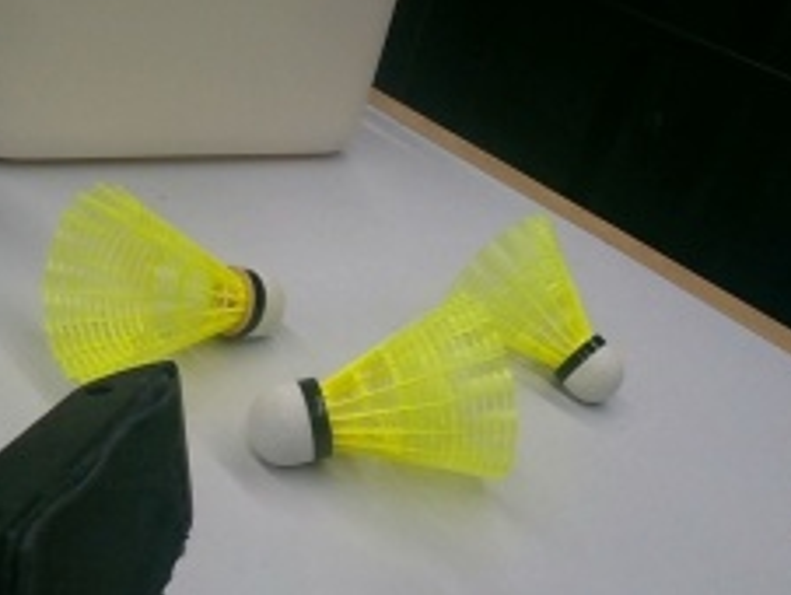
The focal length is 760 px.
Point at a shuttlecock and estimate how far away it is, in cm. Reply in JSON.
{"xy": [141, 292], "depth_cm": 25.5}
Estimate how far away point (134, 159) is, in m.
0.399
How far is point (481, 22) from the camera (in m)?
1.567
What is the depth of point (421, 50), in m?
1.666
